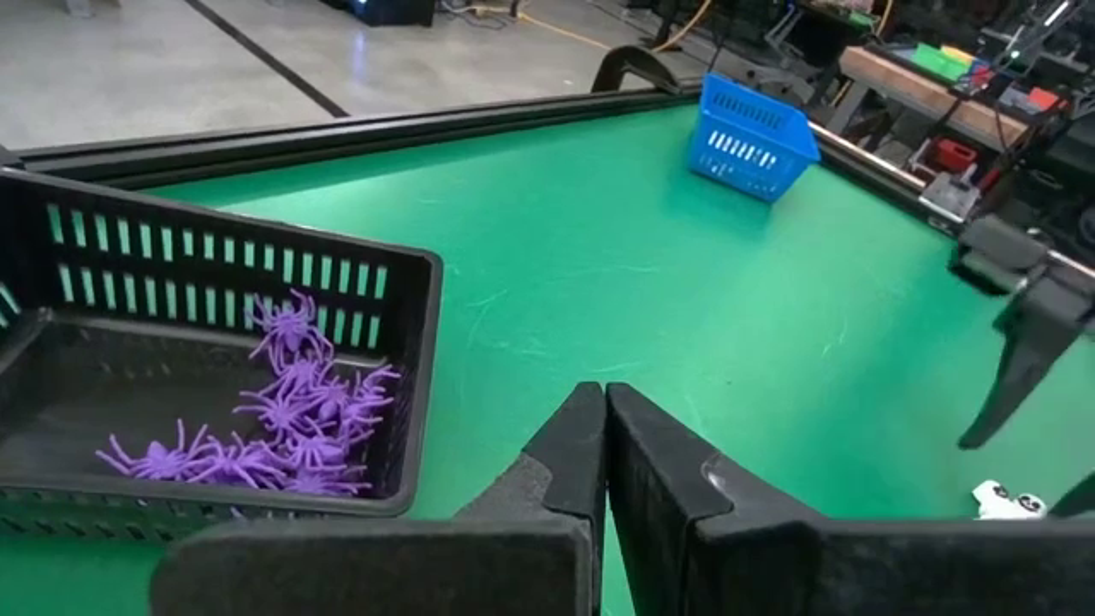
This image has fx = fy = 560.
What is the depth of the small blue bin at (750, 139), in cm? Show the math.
Physical size ≈ 10.8 cm
Edge pixels: (697, 119), (807, 167)
Size in pixels = √((807 - 697)² + (167 - 119)²) = 120 px
Distance = focal length · physical size / size in pixels = 560 · 10.8 / 120 = 50.4 cm
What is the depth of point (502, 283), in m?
0.313
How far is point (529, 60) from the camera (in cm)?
368.9
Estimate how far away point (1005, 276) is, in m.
0.292
